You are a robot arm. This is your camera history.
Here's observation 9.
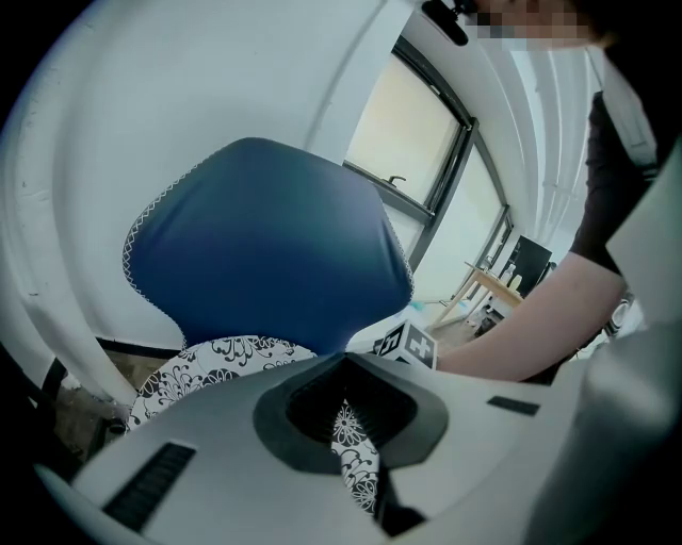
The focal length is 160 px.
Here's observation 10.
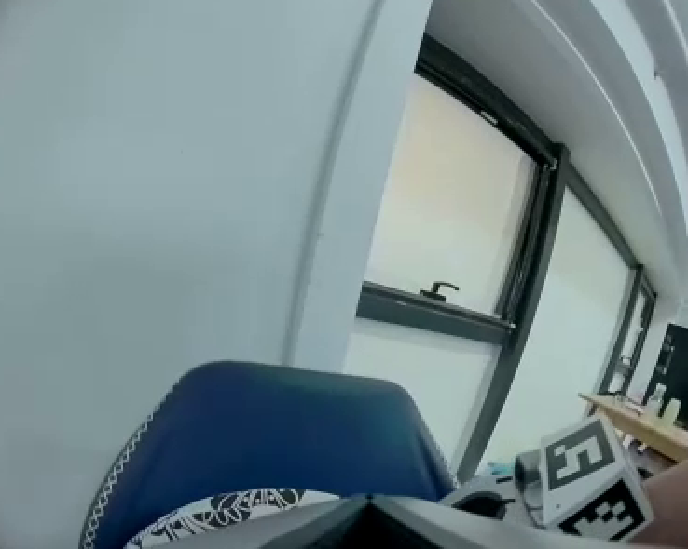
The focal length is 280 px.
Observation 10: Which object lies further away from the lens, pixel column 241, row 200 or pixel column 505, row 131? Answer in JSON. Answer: {"answer": "pixel column 505, row 131"}
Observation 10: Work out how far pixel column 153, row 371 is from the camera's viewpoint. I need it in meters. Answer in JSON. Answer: {"answer_m": 0.374}
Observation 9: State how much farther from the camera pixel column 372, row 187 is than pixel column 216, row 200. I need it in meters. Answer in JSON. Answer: {"answer_m": 0.118}
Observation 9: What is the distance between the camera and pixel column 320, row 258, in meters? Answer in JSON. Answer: {"answer_m": 0.254}
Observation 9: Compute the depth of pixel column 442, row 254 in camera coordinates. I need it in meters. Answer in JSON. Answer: {"answer_m": 1.450}
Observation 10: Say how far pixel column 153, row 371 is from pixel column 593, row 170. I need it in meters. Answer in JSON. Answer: {"answer_m": 1.811}
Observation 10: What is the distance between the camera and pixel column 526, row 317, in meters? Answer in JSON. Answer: {"answer_m": 1.046}
